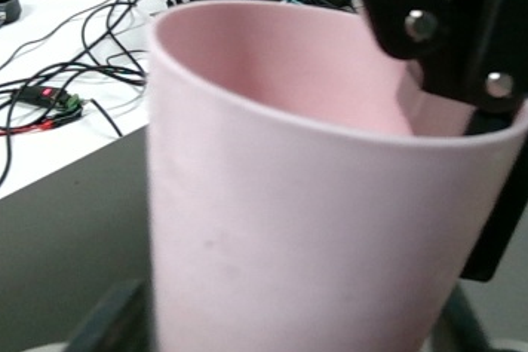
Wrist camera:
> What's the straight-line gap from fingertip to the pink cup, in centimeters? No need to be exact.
8
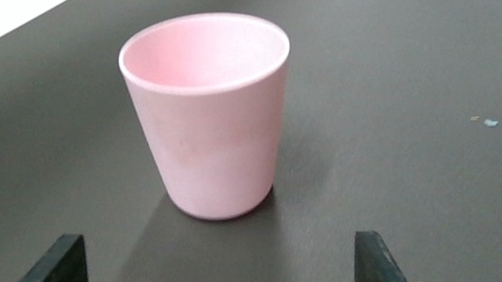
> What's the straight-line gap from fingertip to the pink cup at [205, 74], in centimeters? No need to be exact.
10
